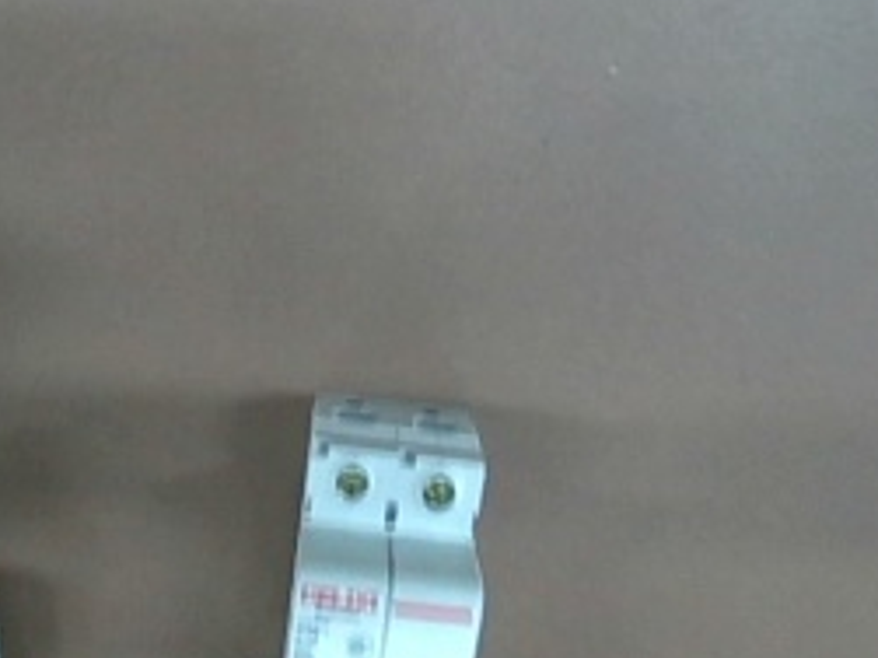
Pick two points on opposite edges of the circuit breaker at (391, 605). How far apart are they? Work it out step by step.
Actual size ≈ 3.6 cm
Edge pixels: (292, 593), (483, 616)
Size in the image = √((483 − 292)² + (616 − 593)²) = 192 px
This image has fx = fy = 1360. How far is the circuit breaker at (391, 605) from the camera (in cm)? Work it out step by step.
Distance = focal length × actual size ÷ size in the image = 1360 × 3.6 ÷ 192 = 25.5 cm
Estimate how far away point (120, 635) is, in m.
0.326
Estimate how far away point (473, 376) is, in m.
0.314
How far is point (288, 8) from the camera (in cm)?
29.6
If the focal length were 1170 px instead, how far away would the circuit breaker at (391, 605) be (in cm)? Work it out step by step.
Distance = focal length × actual size ÷ size in the image = 1170 × 3.6 ÷ 192 = 21.9 cm
